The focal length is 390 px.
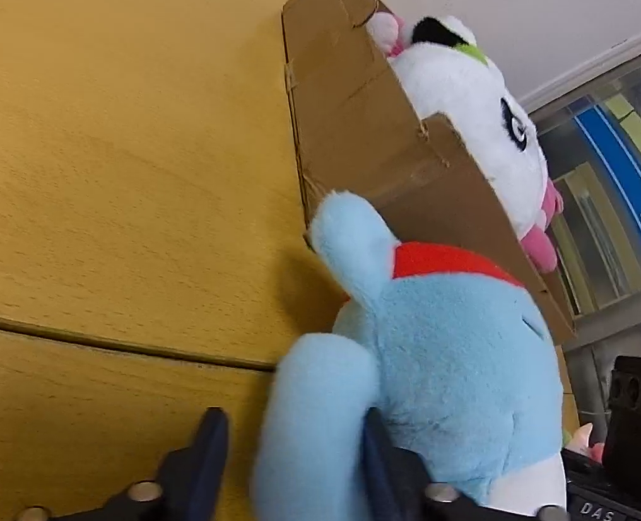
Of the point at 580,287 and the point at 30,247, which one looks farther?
the point at 580,287

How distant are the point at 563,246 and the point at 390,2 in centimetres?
78.2

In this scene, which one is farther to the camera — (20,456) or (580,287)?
(580,287)

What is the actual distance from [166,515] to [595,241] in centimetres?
115.6

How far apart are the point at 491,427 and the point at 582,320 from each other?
100.8cm

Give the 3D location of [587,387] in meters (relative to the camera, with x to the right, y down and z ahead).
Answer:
(0.709, 0.299, 0.806)

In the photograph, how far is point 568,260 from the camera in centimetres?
94.0

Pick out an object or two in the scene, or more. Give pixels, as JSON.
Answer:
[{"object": "small pink toy", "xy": [583, 440]}, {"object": "blue plush toy", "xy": [448, 374]}, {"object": "cardboard box", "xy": [378, 134]}, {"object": "yellow table", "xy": [12, 166]}]

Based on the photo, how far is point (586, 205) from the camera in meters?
0.93

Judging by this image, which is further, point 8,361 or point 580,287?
point 580,287

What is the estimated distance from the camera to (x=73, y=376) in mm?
105

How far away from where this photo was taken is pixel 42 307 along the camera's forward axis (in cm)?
10.9

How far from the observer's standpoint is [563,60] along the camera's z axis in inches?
34.08

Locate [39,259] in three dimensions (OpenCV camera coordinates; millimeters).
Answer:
(-101, -4, 115)

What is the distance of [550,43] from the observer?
2.701ft

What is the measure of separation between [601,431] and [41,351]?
110.3 centimetres

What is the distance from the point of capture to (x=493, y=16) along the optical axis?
769 millimetres

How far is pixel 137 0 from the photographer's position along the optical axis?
243 mm
